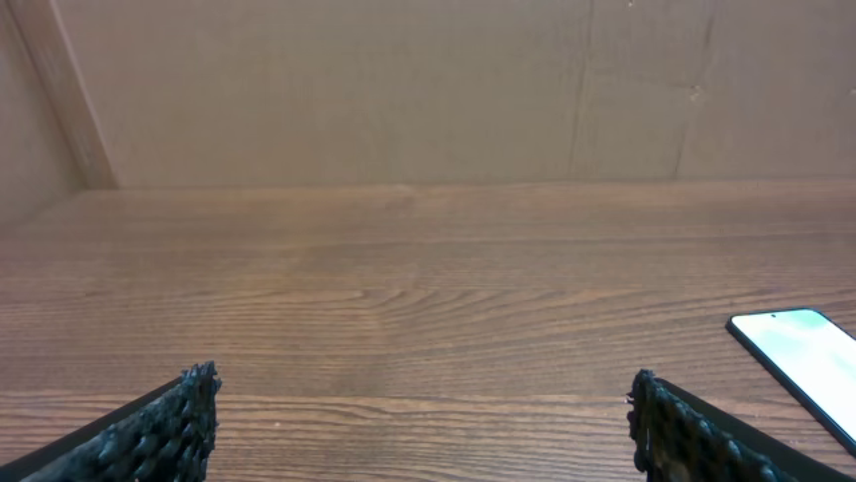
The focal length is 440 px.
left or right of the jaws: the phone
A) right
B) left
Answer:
A)
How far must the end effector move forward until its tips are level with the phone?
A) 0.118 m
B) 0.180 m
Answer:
B)
